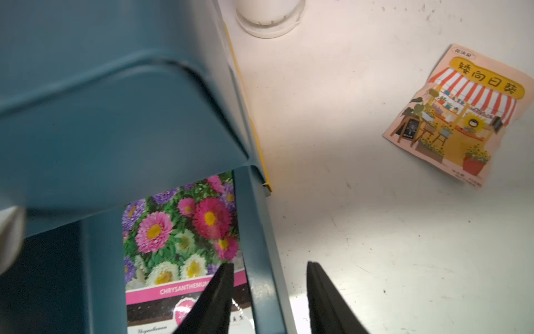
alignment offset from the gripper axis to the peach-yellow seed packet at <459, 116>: Right by 10 in, up by 1 in
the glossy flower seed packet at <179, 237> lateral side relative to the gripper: Left
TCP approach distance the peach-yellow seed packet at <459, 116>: 7 in
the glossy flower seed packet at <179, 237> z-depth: 7 in
